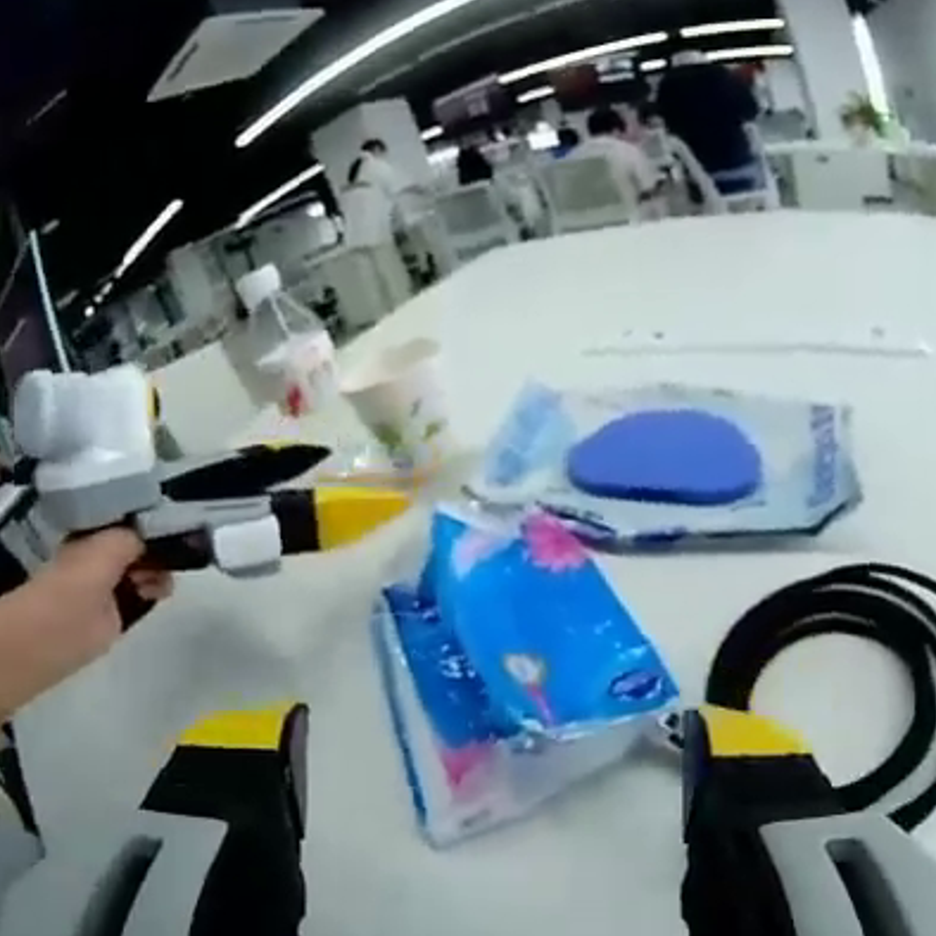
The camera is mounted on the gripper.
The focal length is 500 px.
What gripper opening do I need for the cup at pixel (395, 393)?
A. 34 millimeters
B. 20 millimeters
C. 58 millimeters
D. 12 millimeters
C
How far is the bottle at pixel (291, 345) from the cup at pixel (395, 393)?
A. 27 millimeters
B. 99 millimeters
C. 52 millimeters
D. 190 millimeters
B
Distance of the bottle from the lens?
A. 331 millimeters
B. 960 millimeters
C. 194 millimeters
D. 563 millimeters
A
